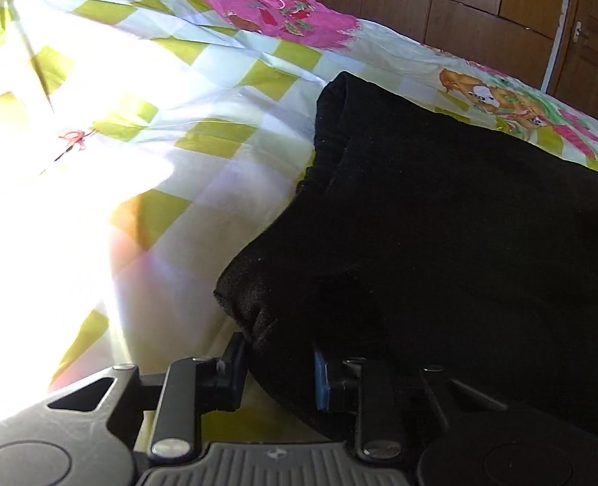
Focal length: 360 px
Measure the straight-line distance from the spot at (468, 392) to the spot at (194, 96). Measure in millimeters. About 351 mm apart.
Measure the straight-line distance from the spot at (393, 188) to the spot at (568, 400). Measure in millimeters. About 208 mm apart.
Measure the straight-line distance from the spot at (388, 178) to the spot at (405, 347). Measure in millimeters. About 162 mm apart.
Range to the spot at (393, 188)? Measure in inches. Around 11.3 in.
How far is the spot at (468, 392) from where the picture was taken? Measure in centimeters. The camera is 8.2 cm from the spot at (468, 392).
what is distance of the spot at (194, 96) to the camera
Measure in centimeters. Roughly 33.6 cm from the viewpoint.
